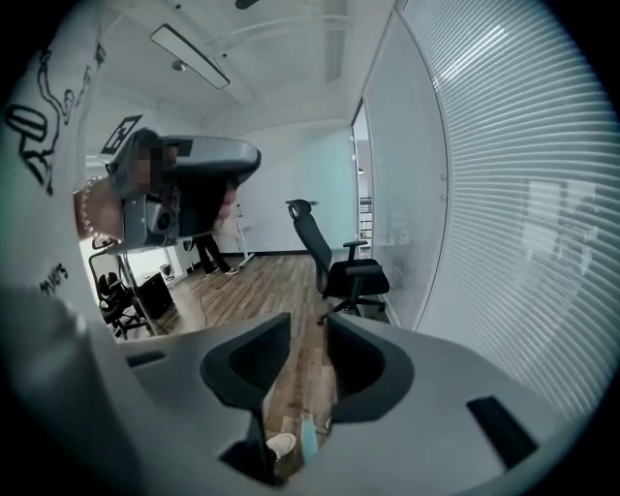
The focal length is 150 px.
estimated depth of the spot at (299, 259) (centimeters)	292
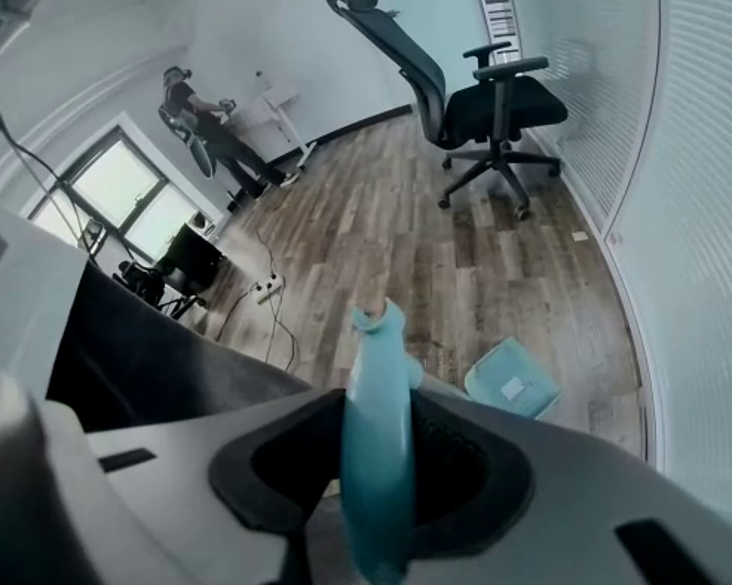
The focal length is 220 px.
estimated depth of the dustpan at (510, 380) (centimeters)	60
